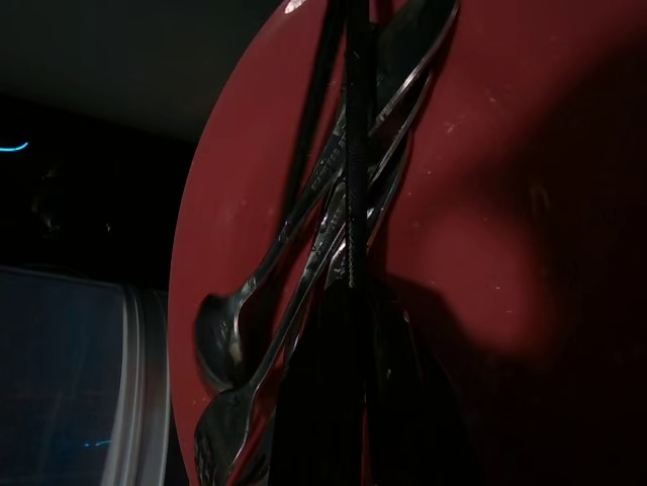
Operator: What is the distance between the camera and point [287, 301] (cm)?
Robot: 13.2 centimetres
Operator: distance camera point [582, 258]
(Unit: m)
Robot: 0.078 metres
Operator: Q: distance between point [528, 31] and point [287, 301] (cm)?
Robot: 9.8 centimetres
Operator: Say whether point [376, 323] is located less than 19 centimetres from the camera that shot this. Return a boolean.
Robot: True
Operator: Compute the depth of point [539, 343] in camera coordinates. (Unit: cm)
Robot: 8.4 centimetres
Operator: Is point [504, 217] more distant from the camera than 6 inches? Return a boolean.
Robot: False
